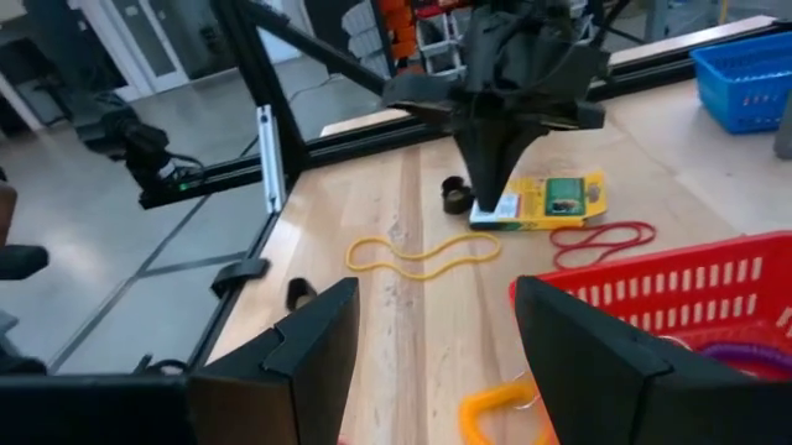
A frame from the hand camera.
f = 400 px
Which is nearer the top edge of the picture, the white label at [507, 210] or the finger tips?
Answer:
The white label at [507, 210] is closer to the top edge than the finger tips.
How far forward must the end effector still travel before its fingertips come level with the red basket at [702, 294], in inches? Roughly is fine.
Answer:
Approx. 4in.
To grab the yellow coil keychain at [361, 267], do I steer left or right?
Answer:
It's left for the yellow coil keychain at [361, 267].
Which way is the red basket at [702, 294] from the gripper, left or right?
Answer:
Right, that's it.
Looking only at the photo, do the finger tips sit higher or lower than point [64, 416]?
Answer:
The finger tips are higher in the photo.
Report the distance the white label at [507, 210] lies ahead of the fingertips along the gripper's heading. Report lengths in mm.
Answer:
Something like 261mm.
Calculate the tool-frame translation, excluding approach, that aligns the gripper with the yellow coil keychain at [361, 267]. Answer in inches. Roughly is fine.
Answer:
Go 2in to the left and 4in down.
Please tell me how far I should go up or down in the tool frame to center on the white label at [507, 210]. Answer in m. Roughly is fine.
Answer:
It's 0.06m down.
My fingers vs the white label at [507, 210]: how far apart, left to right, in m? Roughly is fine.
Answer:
Looks like 0.09m to the right.
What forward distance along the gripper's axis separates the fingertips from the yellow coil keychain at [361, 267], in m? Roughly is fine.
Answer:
Approx. 0.24m.
